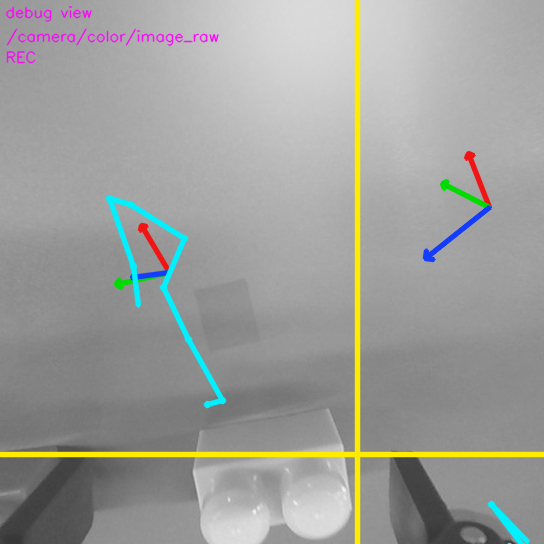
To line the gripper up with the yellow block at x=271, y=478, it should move 0 inches to the right and 1 inch down.
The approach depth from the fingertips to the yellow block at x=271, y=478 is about 2 inches.
